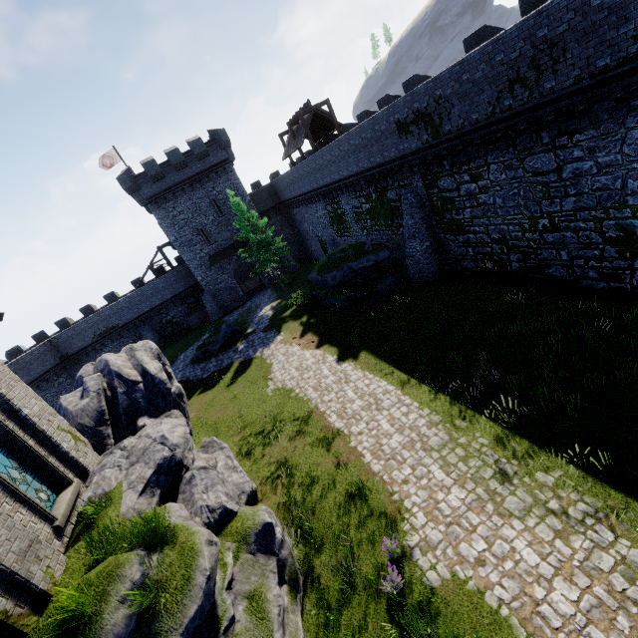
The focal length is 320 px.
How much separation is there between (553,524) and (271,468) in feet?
28.4

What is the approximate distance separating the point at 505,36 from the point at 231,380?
21.2 metres

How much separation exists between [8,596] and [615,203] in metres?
19.8

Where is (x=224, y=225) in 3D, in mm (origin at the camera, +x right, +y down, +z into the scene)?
(-10613, -10500, 35938)

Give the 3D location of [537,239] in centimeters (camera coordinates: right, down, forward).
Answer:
(999, -362, 1456)

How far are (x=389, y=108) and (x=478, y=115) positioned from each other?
5.43 metres

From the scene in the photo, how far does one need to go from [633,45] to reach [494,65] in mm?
4118

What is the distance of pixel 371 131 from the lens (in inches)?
749

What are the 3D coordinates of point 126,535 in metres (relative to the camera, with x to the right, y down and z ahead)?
(-4.50, 5.05, 7.43)

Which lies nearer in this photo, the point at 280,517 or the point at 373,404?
the point at 280,517

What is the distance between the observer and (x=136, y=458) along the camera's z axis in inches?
398

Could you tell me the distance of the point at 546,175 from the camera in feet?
41.8

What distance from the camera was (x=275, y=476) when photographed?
38.8 feet

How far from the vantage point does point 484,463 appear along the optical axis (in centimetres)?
926

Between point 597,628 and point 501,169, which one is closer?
point 597,628

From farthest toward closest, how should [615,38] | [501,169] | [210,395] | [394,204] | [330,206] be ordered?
1. [330,206]
2. [394,204]
3. [210,395]
4. [501,169]
5. [615,38]

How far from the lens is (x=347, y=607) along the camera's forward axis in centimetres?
773

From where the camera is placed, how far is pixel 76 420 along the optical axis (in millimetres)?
11531

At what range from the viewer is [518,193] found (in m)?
14.1

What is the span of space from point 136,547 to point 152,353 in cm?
966

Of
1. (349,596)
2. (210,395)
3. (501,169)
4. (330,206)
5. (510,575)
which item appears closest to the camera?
(510,575)

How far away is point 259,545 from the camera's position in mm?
8570

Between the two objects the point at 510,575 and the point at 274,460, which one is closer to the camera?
the point at 510,575
